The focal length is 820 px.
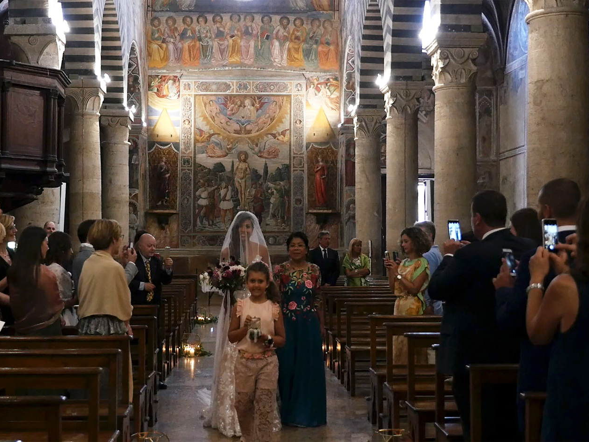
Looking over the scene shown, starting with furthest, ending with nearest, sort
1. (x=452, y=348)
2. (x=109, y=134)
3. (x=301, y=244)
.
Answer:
(x=109, y=134), (x=301, y=244), (x=452, y=348)

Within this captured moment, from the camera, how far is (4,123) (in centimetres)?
809

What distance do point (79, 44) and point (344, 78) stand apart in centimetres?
973

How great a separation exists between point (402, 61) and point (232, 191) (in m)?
9.86

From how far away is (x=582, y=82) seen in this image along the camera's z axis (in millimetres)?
7442

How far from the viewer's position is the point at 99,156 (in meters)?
16.4

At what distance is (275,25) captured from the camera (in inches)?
968

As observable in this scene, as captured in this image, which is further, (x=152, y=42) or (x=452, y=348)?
(x=152, y=42)

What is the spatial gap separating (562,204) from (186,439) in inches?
149

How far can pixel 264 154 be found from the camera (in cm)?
2455

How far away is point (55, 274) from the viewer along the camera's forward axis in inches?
243

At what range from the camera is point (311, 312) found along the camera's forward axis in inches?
271

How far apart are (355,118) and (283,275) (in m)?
13.6

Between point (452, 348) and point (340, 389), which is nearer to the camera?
point (452, 348)

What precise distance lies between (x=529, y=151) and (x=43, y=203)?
22.7 feet

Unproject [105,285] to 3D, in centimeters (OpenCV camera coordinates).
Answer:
(-130, 44, 560)

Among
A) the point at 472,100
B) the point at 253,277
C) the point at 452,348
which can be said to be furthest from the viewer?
the point at 472,100

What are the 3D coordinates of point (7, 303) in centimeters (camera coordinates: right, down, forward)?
(-229, 66, 646)

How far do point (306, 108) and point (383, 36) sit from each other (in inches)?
328

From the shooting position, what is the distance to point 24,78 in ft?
27.6

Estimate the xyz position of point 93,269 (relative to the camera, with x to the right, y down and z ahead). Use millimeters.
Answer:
(-1376, 332, 5554)

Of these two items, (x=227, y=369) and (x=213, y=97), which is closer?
(x=227, y=369)

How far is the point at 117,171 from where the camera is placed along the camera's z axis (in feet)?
66.3
